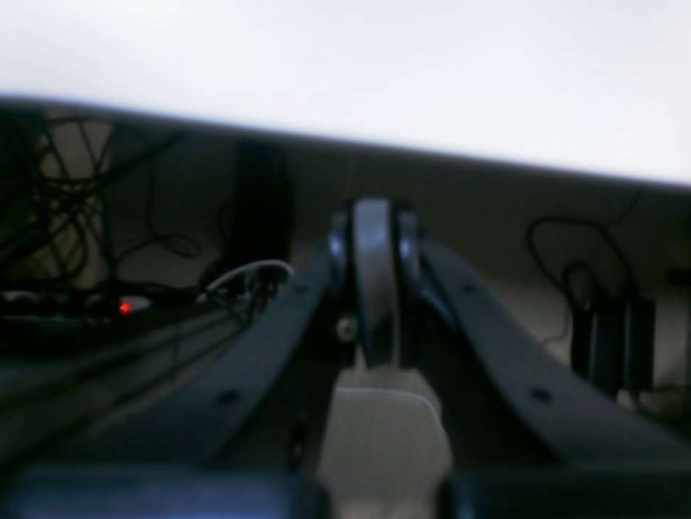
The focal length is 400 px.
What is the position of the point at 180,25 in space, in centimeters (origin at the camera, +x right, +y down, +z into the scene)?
(-3.8, -5.4, 9.5)

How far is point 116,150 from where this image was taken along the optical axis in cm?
66.8

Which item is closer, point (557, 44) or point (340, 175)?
point (557, 44)

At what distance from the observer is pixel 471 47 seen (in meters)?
0.095

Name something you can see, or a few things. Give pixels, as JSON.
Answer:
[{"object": "power strip", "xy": [70, 307]}]

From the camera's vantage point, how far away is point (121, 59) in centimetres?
9.5

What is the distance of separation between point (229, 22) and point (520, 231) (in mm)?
718

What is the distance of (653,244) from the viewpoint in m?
0.729

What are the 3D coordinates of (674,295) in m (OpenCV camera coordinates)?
(0.669, 0.074, 0.730)

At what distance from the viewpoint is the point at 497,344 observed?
0.065 m

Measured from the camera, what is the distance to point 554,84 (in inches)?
3.77

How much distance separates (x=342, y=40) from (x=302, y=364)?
7.5 centimetres

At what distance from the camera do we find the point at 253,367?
0.065 meters

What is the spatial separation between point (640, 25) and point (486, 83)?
1.86 inches

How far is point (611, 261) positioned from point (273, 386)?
33.62 inches

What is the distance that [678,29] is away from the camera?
0.318ft

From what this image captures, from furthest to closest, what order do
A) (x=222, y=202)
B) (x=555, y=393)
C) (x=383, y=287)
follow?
(x=222, y=202), (x=383, y=287), (x=555, y=393)

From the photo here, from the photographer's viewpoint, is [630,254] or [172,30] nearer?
[172,30]
